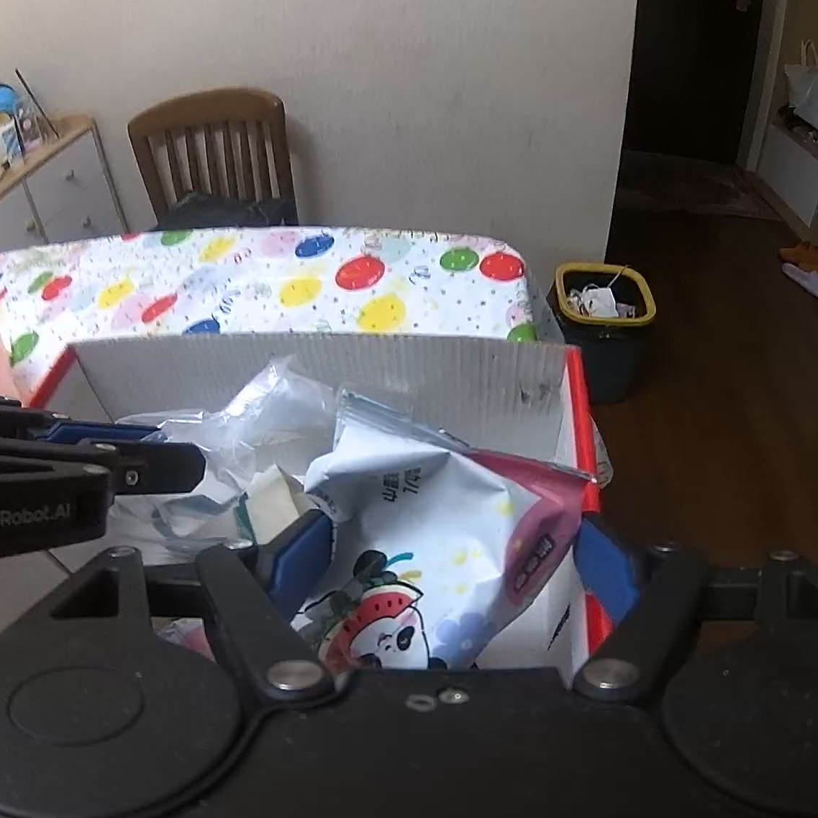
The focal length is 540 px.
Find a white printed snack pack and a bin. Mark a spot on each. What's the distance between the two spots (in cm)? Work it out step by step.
White printed snack pack: at (449, 533), depth ≈ 13.5 cm
Bin: at (612, 344), depth ≈ 115.5 cm
Gap across the image ≈ 37.9 cm
Depth gap = 115.5 - 13.5 = 102.0 cm
Total distance = sqrt(gap across the image^2 + depth gap^2) = sqrt(37.9^2 + 102.0^2) = 108.8 cm
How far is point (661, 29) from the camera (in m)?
1.921
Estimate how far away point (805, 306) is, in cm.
158.6
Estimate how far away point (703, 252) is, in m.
1.796
